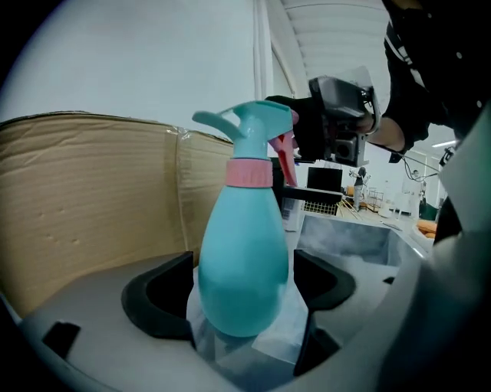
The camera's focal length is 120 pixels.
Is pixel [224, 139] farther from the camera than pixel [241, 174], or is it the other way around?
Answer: pixel [224, 139]
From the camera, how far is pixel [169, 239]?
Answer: about 5.4 inches
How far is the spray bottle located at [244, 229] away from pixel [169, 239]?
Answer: about 5.2 inches
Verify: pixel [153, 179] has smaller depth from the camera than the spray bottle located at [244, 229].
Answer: no
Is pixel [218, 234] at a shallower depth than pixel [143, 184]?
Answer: yes
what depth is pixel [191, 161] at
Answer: about 6.2 inches
